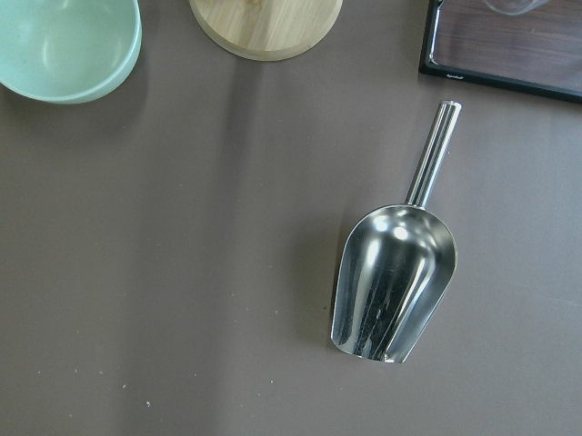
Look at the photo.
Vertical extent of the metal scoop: 5.5 cm
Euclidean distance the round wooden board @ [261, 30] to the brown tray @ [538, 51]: 27.1 cm
